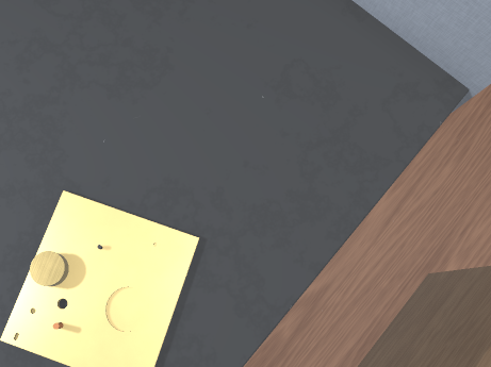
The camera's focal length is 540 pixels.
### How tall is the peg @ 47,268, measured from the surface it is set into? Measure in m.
0.022

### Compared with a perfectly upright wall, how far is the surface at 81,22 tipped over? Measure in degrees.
90

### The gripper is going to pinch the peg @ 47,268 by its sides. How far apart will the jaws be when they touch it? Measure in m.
0.040

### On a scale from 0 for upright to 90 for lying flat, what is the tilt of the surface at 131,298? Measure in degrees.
90

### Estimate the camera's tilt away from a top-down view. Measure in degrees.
14

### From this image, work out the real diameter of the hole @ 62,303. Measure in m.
0.012

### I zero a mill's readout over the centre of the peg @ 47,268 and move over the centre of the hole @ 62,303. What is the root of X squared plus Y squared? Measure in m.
0.043

